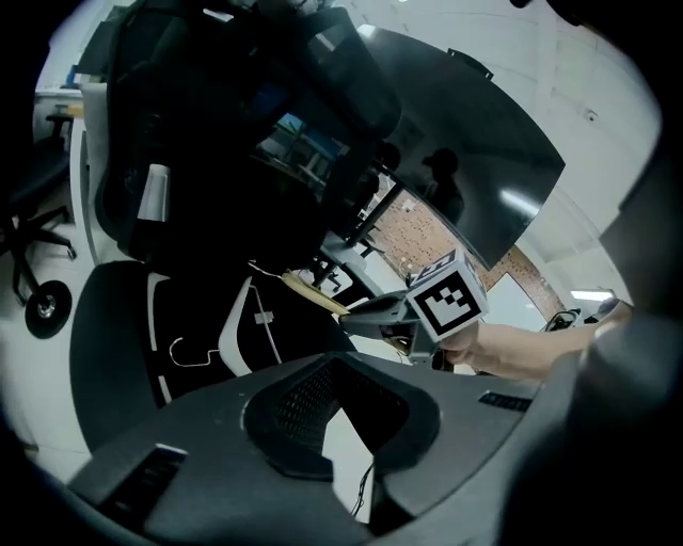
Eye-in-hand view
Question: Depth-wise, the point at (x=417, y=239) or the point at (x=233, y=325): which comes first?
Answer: the point at (x=233, y=325)

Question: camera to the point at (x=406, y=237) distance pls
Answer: 3.82 m

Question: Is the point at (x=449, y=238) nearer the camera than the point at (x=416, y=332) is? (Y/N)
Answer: N

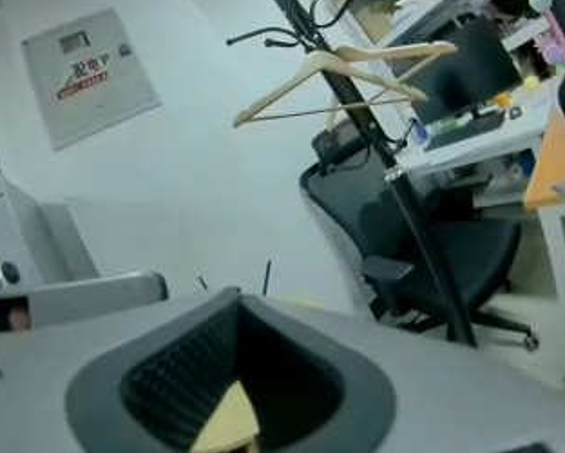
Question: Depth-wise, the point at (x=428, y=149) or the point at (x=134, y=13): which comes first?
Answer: the point at (x=134, y=13)

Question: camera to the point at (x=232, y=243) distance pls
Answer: 1.10 m

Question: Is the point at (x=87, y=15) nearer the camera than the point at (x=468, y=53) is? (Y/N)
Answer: Y

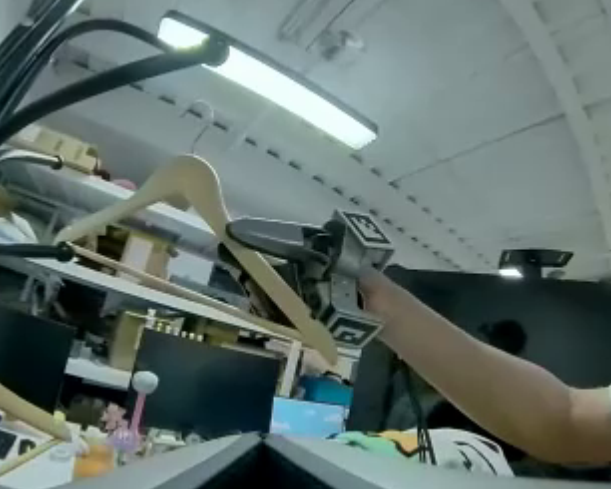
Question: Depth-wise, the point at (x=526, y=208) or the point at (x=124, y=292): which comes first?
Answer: the point at (x=124, y=292)

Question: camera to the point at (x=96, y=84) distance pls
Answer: 0.17 m

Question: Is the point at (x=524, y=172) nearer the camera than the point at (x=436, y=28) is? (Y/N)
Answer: N

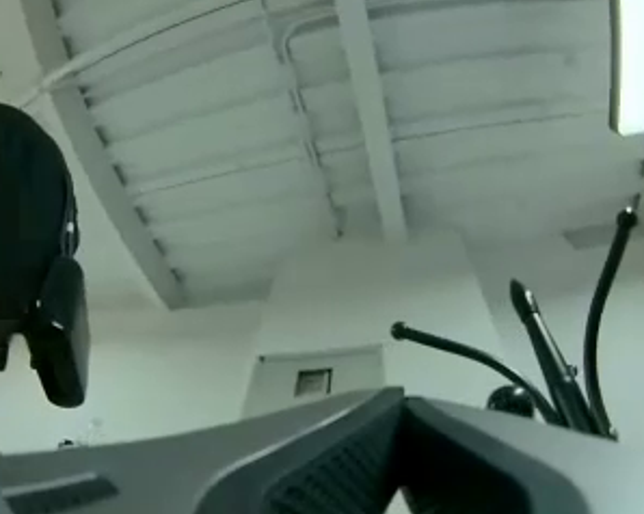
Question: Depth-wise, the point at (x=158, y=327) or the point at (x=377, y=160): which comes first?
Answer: the point at (x=377, y=160)

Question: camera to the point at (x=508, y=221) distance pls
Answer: 1.56 m

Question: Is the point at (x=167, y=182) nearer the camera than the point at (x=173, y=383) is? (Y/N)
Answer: N

